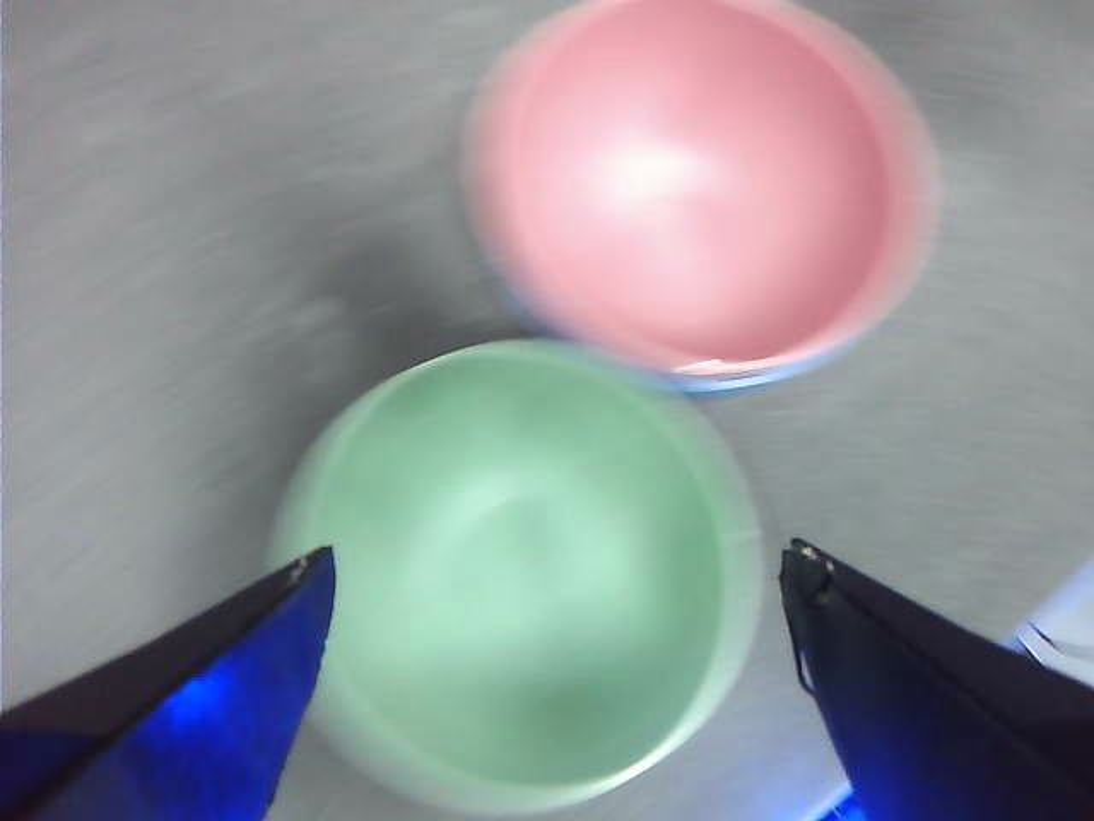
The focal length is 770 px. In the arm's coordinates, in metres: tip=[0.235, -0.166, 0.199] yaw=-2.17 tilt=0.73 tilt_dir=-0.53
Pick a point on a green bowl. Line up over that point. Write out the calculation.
Green bowl: pixel (537, 522)
Going straight down, the gripper lands at: (589, 645)
Error right in the picture ≈ -0.022 m
Error up in the picture ≈ 0.049 m
Picture right, in the arm's axes = (cos(yaw), sin(yaw)) = (cos(-2.17), sin(-2.17)) = (-0.564, -0.826)
Picture up, in the arm's axes = (-sin(yaw), cos(yaw)) = (0.826, -0.564)
Move = error right × picture right + error up × picture up = -0.022 × (-0.564, -0.826) + 0.049 × (0.826, -0.564) = (0.053, -0.009) m
Goal = tip + move = (0.235, -0.166) + (0.053, -0.009) = (0.288, -0.175) m
Length of the move = √(0.053² + (-0.009)²) = 0.054 m
Lined up before moving (within 0.02 m)? 0.054 ≥ 0.02, so no
